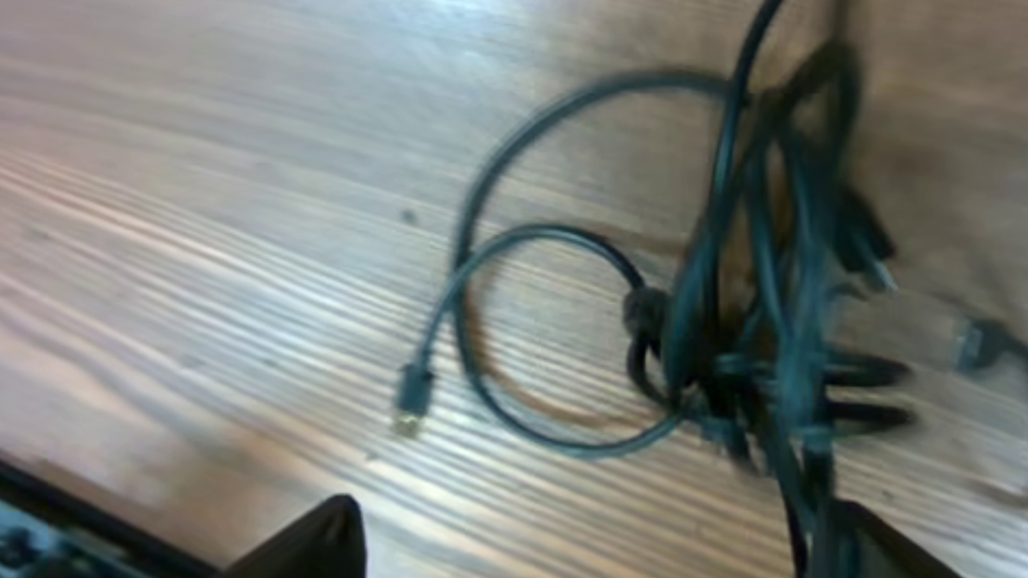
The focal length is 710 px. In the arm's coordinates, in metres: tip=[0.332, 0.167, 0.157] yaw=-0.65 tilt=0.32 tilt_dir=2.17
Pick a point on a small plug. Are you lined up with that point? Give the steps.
Small plug: at (418, 377)
Spot straight below the gripper: (746, 229)
Gap right in the picture ≈ -0.146 m
Gap up in the picture ≈ -0.089 m
Picture right, in the arm's axes = (cos(yaw), sin(yaw)) = (cos(-0.65), sin(-0.65)) = (0.796, -0.605)
Picture up, in the arm's axes = (-sin(yaw), cos(yaw)) = (0.605, 0.796)
Move = gap right × picture right + gap up × picture up = -0.146 × (0.796, -0.605) + (-0.089) × (0.605, 0.796) = (-0.170, 0.017) m
Target = tip + move = (0.332, 0.167) + (-0.170, 0.017) = (0.162, 0.184) m
Distance to move = √((-0.170)² + 0.017²) = 0.171 m
Lined up (within 0.02 m)? 0.171 ≥ 0.02, so no
